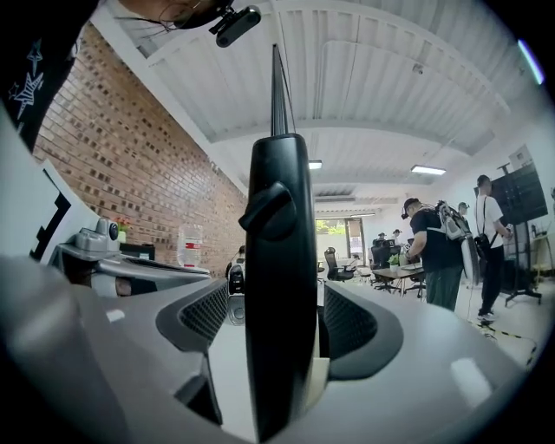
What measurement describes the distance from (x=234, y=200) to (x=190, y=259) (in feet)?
5.068

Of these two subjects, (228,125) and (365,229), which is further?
(365,229)

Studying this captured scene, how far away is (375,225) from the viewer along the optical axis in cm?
415.8

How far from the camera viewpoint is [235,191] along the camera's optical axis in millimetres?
2401

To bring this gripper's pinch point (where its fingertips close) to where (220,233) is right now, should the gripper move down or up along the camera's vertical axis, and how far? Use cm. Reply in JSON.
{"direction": "down", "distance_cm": 17.0}

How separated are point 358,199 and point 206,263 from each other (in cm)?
447.6

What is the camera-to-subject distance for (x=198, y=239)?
1.043 metres

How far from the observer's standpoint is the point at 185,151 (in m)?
1.147

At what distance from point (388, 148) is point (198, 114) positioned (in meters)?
3.000

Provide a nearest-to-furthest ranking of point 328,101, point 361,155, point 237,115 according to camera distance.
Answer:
point 328,101 < point 237,115 < point 361,155

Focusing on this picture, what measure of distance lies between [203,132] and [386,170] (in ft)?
11.885

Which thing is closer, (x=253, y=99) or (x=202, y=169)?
(x=253, y=99)

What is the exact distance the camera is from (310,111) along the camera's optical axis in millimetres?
1337

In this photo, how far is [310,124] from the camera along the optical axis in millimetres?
1422

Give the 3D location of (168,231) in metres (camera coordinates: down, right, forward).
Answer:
(0.111, -0.995, 0.992)

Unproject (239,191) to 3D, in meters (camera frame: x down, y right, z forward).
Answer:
(-0.566, -0.774, 2.580)

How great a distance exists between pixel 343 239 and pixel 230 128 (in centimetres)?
463.6

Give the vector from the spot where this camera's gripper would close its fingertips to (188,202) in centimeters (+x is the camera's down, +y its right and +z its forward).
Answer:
(-23.2, -95.9, 115.0)

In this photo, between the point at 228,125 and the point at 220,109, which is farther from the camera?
the point at 228,125

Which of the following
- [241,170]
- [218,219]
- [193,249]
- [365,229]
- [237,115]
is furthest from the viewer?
[365,229]

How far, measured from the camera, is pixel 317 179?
2.827 m

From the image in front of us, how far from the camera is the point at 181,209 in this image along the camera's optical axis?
3.793ft

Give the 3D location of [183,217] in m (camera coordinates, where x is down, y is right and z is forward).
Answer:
(-0.018, -0.970, 1.179)

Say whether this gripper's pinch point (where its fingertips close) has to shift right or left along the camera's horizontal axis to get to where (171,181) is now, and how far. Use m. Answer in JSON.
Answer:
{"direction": "left", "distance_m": 0.999}

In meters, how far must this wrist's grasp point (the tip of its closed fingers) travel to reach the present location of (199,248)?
1.196

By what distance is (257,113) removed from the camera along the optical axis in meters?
1.360

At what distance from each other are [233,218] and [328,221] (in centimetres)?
348.8
